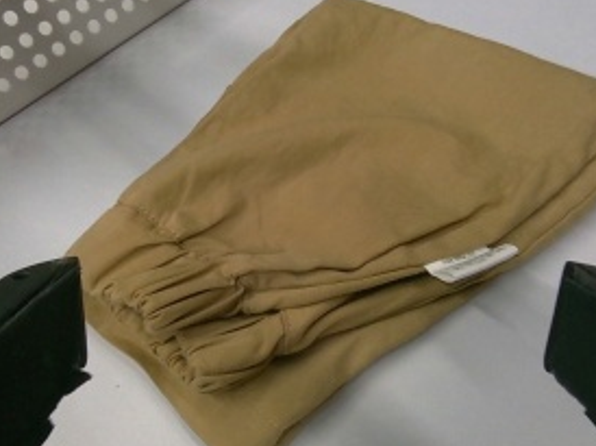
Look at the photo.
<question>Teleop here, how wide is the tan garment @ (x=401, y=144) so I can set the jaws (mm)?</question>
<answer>216 mm.</answer>
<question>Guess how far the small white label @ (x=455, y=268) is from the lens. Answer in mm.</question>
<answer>156 mm.</answer>
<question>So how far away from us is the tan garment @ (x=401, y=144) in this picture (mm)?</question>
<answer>202 mm.</answer>
